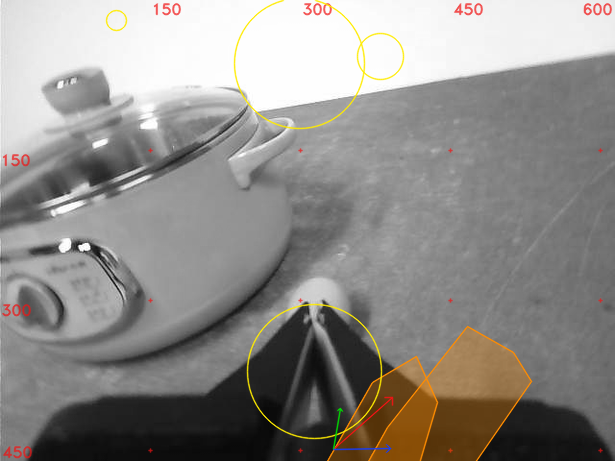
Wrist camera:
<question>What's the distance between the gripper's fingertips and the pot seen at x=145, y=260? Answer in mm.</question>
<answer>180</answer>
